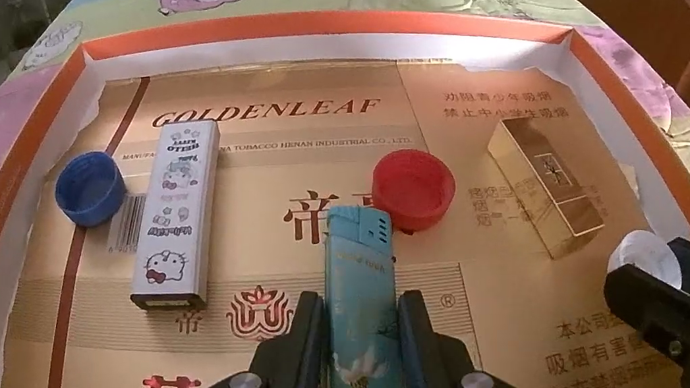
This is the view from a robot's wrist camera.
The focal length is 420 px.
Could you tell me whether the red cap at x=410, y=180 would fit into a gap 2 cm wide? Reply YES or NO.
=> NO.
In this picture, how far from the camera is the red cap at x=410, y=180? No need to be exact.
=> 15 cm.
